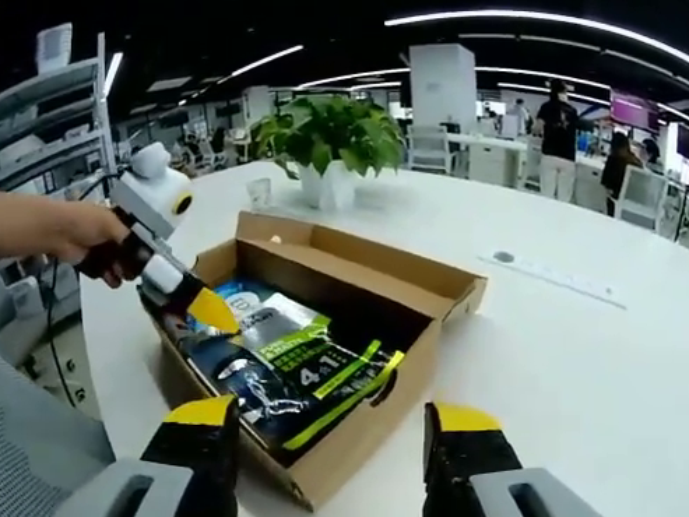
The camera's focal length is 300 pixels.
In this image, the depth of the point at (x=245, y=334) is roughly 240 millimetres.
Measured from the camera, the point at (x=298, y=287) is 320 millimetres away.
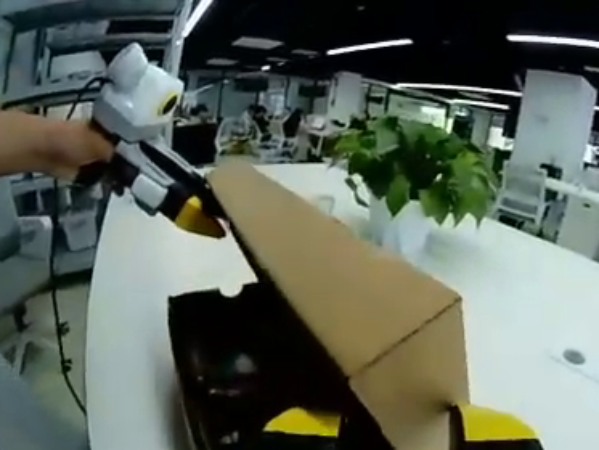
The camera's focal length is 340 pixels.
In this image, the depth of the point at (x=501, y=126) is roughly 4808 millimetres.
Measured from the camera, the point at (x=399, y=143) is 595 millimetres away.
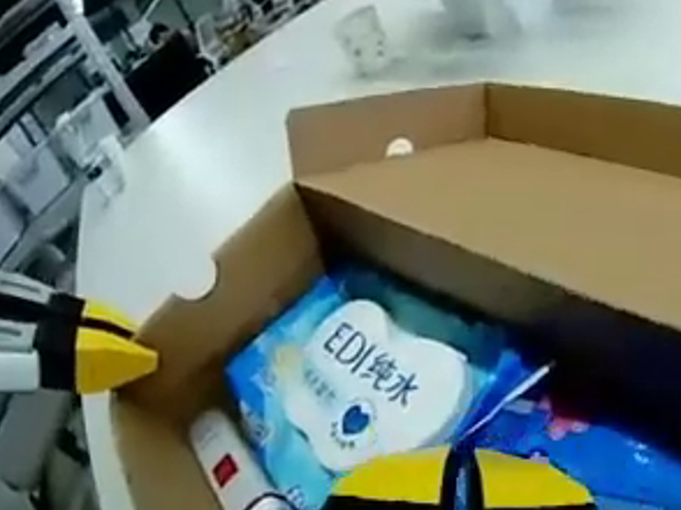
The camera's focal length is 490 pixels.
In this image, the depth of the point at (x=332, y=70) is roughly 754 millimetres.
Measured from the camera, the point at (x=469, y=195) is 211 millimetres away.
